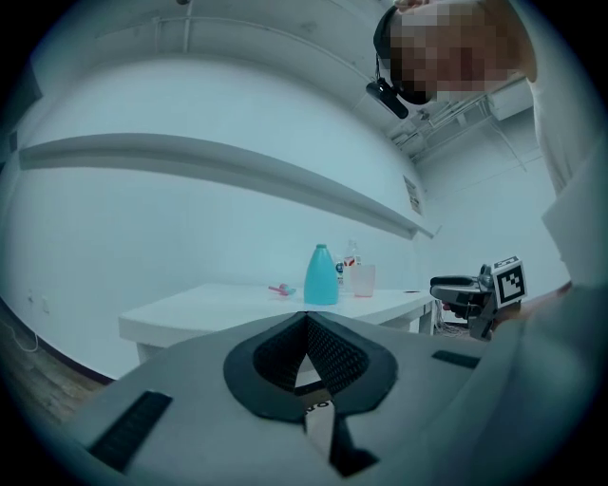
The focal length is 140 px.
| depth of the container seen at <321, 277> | 30 centimetres |
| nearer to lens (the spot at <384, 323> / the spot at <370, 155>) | the spot at <384, 323> |
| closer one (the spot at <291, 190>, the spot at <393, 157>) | the spot at <291, 190> |
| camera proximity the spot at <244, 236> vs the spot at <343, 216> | the spot at <244, 236> |
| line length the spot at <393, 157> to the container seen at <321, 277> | 221 centimetres |
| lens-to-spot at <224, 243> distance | 69 centimetres |
